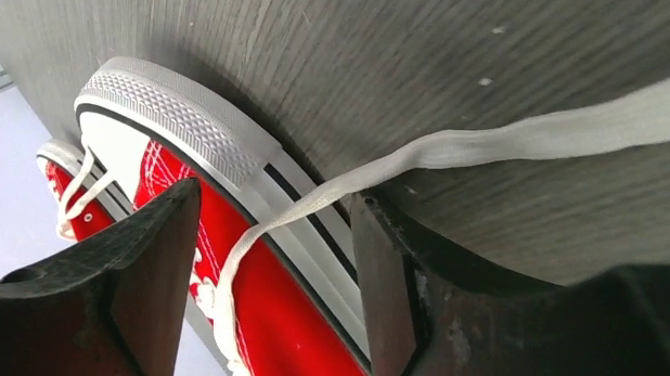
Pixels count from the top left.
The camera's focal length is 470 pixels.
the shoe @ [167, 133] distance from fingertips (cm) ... 4.4
